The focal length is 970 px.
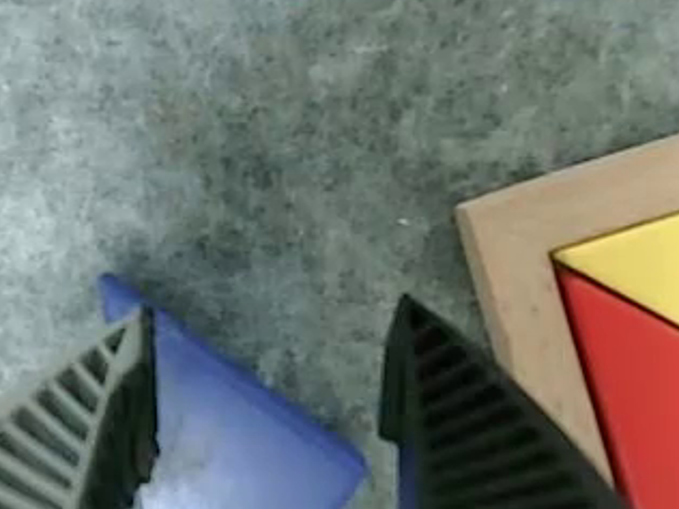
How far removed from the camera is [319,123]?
0.15 meters

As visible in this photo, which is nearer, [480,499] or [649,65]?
[480,499]

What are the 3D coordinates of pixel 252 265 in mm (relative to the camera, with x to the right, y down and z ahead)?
(-13, 2, 150)

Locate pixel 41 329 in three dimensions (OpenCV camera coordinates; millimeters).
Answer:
(-45, 12, 146)

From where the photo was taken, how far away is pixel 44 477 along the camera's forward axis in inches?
3.66

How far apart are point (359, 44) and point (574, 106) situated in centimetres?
3.3

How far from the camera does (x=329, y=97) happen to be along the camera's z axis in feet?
0.48

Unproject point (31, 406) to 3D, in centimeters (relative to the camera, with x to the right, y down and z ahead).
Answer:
(-3.2, 1.6, 9.9)

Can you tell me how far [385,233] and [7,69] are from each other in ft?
0.20

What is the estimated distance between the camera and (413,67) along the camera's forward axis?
0.15 metres

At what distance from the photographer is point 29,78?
14.2 cm

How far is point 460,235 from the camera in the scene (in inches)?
5.82

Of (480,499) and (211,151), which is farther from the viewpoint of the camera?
(211,151)

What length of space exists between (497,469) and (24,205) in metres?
0.08

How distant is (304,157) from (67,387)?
56mm

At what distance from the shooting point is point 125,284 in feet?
0.49

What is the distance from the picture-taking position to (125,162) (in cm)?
14.5

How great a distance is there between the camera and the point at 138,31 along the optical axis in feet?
0.47

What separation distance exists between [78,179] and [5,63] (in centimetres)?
2.0
